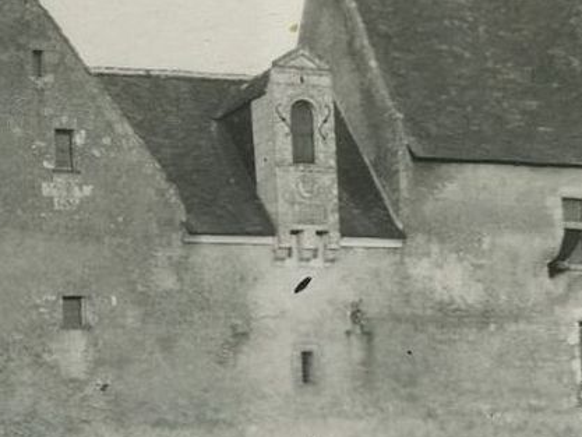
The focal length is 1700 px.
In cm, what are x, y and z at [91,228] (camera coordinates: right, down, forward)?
(-358, 17, 3031)

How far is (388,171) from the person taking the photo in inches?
1346

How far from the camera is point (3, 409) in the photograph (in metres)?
28.8

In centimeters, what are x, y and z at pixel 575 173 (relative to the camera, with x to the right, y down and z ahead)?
(585, -91, 3532)

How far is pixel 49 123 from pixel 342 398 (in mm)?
7594

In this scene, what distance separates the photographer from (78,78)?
3059cm

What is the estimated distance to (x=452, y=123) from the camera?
34.8 meters

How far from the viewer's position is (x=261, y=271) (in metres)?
31.9

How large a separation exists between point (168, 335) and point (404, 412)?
506 centimetres

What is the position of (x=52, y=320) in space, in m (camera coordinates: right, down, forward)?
(-4.19, 1.79, 29.62)

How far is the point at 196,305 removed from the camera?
1223 inches

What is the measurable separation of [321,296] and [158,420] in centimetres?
421

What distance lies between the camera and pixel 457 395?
33240 millimetres

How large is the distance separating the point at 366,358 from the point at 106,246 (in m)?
5.62

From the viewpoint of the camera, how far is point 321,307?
106 feet

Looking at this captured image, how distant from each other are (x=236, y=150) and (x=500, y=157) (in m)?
5.31

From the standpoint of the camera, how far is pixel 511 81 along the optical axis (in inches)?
1432

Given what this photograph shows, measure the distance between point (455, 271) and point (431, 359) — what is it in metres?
1.87
